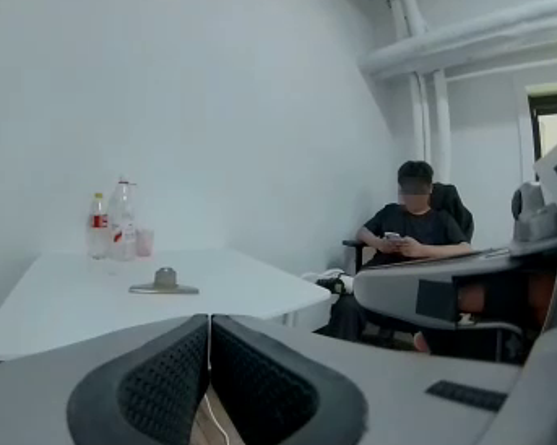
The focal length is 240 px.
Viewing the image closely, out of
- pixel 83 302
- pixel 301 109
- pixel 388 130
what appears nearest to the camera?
pixel 83 302

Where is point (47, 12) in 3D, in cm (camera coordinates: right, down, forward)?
(-84.7, -83.6, 47.1)

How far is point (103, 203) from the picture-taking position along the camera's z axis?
752 mm

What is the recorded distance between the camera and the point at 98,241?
2.435ft

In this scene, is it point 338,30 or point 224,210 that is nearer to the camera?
point 224,210

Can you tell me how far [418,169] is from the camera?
4.955ft

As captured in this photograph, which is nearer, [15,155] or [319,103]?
[15,155]

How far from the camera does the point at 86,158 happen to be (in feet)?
2.317

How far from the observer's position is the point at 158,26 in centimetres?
79.5

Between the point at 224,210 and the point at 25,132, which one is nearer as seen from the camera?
the point at 25,132

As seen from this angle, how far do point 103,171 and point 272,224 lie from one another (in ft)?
2.905

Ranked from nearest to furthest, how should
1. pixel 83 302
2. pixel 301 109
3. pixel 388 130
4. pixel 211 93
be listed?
pixel 83 302
pixel 211 93
pixel 301 109
pixel 388 130

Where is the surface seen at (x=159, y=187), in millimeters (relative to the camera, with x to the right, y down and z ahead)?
(-483, -141, 920)

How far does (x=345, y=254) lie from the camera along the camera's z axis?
187.2 cm

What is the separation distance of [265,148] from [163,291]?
0.919 meters

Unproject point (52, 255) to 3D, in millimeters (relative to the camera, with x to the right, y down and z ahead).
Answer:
(-817, 151, 664)

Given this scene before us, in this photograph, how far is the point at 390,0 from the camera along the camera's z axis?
1.723m

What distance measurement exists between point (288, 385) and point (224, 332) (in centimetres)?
3.7

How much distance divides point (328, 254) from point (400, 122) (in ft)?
5.013

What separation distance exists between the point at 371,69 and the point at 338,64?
1.332 feet

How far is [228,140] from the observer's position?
1108 mm

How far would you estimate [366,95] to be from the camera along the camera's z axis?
1906 millimetres

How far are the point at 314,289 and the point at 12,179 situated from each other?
1.095m
